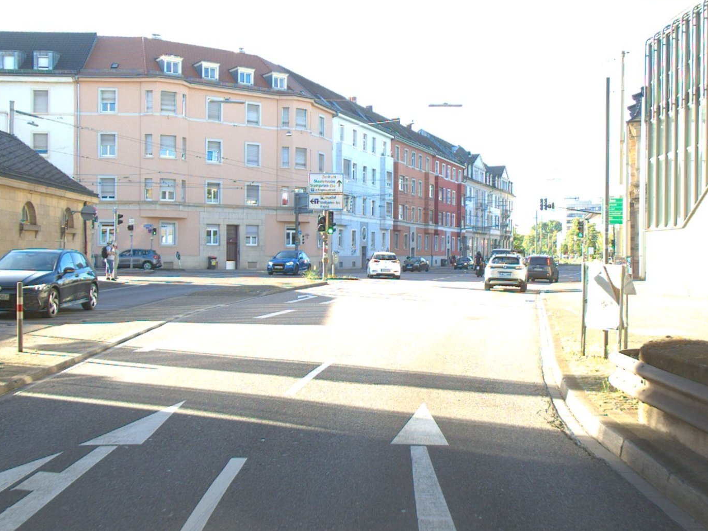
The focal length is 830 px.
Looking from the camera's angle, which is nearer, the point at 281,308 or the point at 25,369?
the point at 25,369

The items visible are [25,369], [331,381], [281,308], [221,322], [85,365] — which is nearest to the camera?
[331,381]

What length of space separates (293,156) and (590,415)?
67986 mm

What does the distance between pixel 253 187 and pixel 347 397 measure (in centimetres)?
6574

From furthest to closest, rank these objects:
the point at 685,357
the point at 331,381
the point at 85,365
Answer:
1. the point at 85,365
2. the point at 331,381
3. the point at 685,357

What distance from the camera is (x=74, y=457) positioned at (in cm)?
629

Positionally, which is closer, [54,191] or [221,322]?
[221,322]

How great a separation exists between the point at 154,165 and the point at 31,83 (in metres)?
11.8

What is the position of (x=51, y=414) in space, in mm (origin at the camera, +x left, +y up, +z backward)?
(2867, -1346, -8006)

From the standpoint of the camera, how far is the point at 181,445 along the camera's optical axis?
6614 millimetres

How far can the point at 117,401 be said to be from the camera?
8535mm

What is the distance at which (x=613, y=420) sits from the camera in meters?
7.03

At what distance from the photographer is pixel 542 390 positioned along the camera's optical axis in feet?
30.2

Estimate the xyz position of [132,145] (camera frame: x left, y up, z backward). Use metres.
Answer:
(17.87, 9.25, -67.58)

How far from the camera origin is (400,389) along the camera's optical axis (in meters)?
9.16

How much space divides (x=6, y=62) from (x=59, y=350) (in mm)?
62814

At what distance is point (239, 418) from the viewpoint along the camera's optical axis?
755cm

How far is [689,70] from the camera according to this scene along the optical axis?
28.8 meters

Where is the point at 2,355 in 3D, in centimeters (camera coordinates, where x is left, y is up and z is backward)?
(497, -121, -1196)

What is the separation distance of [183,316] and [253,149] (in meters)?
56.0

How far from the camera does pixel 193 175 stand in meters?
70.0

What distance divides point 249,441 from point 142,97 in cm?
6451

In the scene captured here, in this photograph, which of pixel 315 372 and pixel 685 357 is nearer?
pixel 685 357
